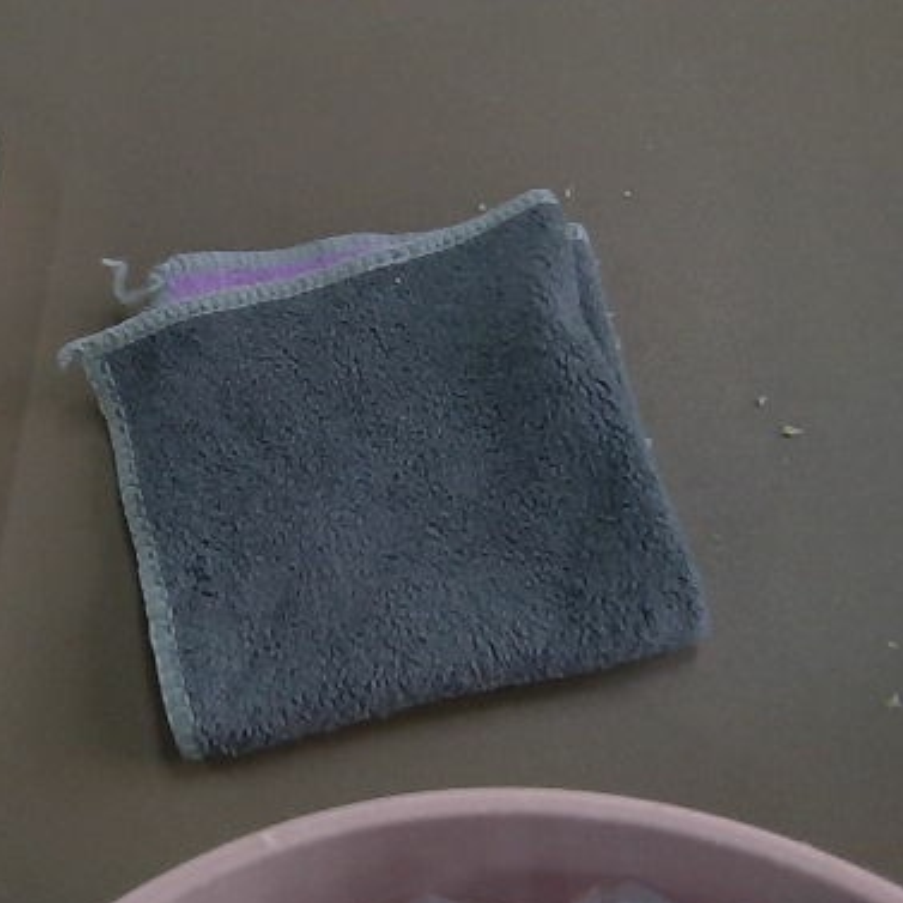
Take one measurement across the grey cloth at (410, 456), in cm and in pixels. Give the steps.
Actual size ≈ 12.3 cm
Edges: (130, 527), (631, 402)
Size in the image = √((631 - 130)² + (527 - 402)²) = 516 px
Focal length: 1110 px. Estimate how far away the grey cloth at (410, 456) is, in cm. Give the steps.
Depth = focal length · actual size / size in the image = 1110 · 12.3 / 516 = 26.5 cm
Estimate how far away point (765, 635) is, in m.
0.250
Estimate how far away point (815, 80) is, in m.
0.300
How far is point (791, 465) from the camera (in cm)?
26.3
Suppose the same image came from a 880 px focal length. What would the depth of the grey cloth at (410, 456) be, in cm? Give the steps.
Depth = focal length · actual size / size in the image = 880 · 12.3 / 516 = 21.0 cm
